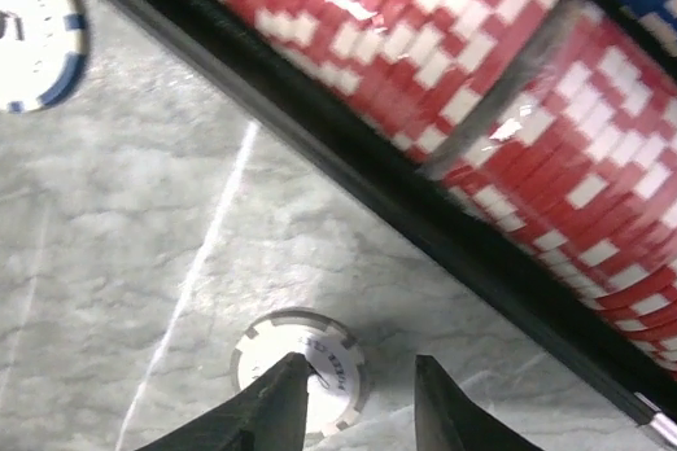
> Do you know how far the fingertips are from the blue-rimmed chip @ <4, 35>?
Approximately 0.118 meters
